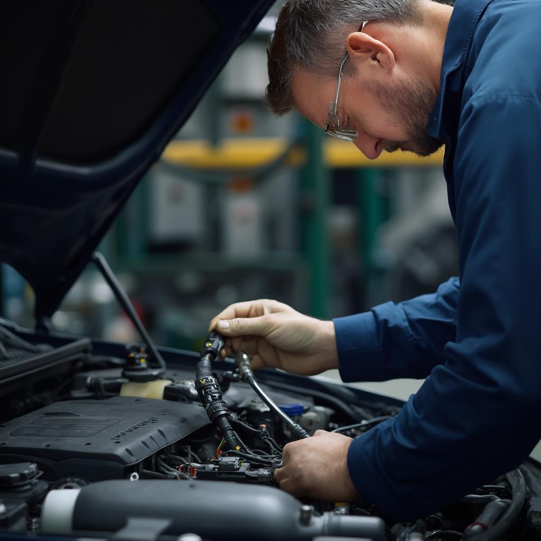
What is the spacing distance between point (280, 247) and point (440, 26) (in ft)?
14.7

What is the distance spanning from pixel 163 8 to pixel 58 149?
40 cm

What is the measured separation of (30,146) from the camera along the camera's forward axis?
1441 millimetres

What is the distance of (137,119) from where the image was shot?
5.31ft

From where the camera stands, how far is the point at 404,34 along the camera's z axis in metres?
1.19

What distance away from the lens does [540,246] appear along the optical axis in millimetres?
891

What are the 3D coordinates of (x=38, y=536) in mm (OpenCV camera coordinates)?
(-282, 323, 817)

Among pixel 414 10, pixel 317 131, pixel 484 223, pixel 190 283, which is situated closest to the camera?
pixel 484 223

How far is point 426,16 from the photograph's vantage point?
1.21 meters

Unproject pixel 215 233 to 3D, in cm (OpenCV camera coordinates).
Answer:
(-46, -31, 566)

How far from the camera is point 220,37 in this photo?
1.49 meters

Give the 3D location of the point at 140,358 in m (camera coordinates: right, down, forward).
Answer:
(-0.30, 0.20, 1.56)

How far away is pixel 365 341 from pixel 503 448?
613 mm

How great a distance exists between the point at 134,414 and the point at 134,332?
409 centimetres

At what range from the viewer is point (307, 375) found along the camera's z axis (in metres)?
1.63

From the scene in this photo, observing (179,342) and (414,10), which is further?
(179,342)

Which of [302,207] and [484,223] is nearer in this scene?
[484,223]

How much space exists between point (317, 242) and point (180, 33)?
3047mm

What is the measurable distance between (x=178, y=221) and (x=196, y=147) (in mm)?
632

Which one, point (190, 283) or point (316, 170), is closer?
point (316, 170)

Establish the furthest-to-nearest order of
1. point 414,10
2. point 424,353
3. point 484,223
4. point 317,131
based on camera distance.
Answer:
point 317,131, point 424,353, point 414,10, point 484,223

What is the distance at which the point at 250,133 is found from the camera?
5.61 metres

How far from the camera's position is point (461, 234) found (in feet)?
3.25
